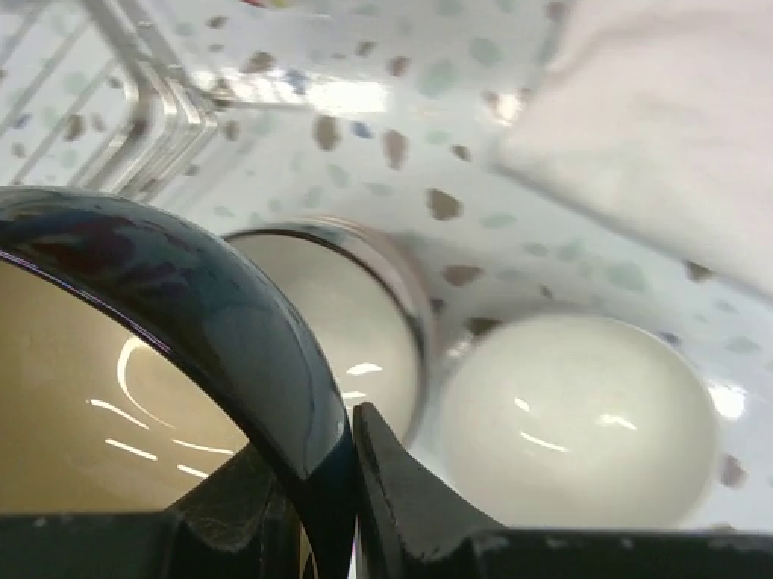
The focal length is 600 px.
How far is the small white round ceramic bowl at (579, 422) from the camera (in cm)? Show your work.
Real size ≈ 13.8 cm
Edges: (438, 421), (716, 421)
Apparent size = 716 - 438 = 278 px
Depth = focal length × real size / apparent size = 600 × 13.8 / 278 = 29.8 cm
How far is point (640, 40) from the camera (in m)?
0.254
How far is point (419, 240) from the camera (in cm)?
32.9
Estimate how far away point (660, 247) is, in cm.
28.9
